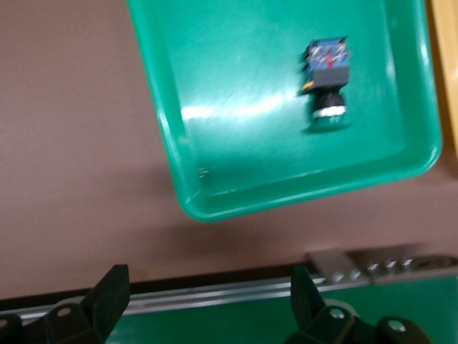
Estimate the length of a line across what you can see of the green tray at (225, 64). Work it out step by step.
Real size ≈ 25.2 cm
Opposite edges: (156, 112), (433, 77)
Size in pixels = √((433 − 156)² + (112 − 77)²) = 279 px
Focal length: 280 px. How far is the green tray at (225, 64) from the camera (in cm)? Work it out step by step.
Distance = focal length × real size / size in pixels = 280 × 25.2 / 279 = 25.3 cm
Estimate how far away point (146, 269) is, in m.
0.301
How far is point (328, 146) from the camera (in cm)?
27.9
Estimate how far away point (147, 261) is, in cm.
30.0
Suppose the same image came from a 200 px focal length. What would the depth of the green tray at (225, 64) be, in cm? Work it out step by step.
Distance = focal length × real size / size in pixels = 200 × 25.2 / 279 = 18.1 cm
